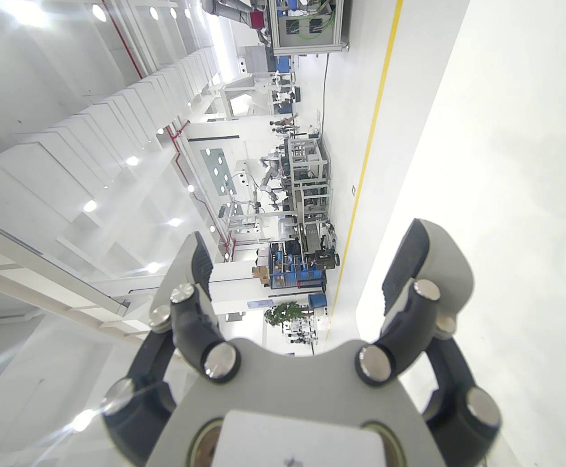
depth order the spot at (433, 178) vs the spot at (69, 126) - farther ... The spot at (69, 126).
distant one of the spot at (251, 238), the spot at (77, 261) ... The spot at (251, 238).
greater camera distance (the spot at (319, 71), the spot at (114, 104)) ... The spot at (114, 104).
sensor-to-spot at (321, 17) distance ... 2.12 meters.
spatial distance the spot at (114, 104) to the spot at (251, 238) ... 6.24 meters.
